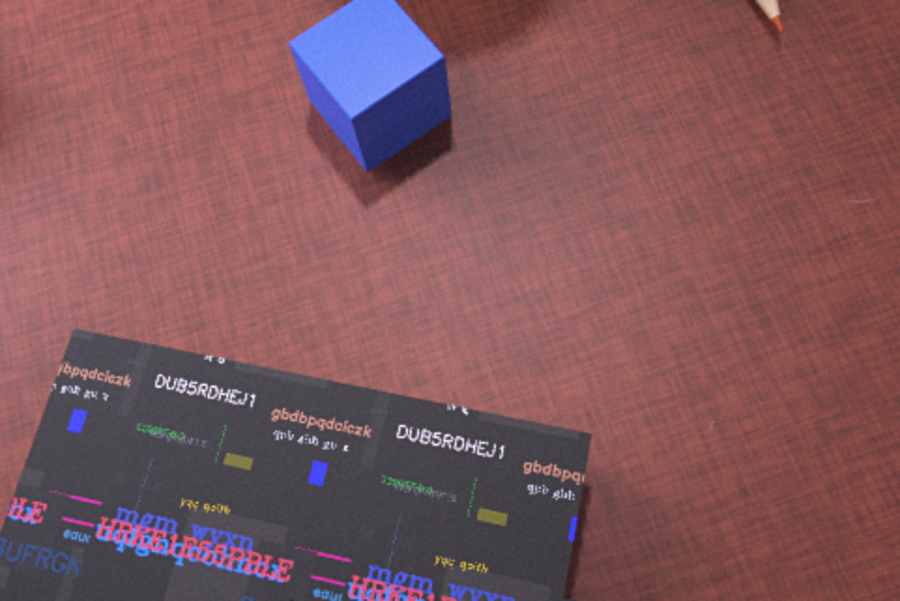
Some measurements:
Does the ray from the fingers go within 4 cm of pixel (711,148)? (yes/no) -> no
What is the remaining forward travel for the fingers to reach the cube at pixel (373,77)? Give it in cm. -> 13.3 cm
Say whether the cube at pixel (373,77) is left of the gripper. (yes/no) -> yes
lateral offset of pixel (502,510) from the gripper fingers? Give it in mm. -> right: 19 mm
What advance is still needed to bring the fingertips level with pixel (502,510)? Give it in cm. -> 7.8 cm
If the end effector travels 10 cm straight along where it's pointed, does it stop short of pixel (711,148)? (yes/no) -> yes
